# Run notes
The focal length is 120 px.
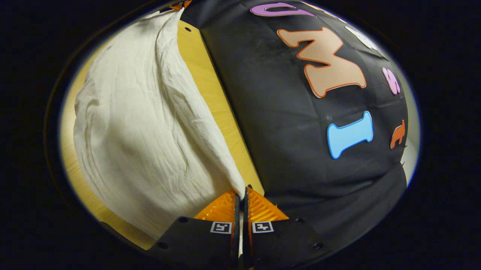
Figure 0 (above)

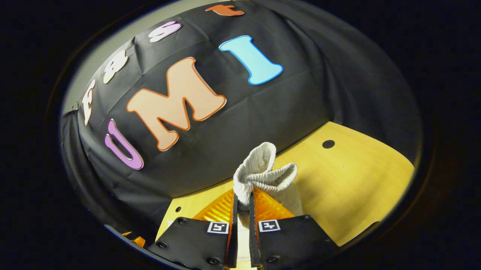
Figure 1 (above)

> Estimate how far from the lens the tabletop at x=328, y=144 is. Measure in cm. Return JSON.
{"result_cm": 44}
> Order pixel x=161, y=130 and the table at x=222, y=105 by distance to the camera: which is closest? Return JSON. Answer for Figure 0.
{"result": "pixel x=161, y=130"}
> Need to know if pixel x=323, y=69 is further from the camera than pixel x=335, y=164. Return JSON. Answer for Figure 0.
{"result": false}
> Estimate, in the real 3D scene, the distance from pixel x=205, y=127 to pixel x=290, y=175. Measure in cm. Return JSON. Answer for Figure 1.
{"result_cm": 38}
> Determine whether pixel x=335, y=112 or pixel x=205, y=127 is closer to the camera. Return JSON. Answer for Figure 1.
{"result": "pixel x=205, y=127"}
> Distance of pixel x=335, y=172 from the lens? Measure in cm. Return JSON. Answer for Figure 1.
{"result_cm": 29}
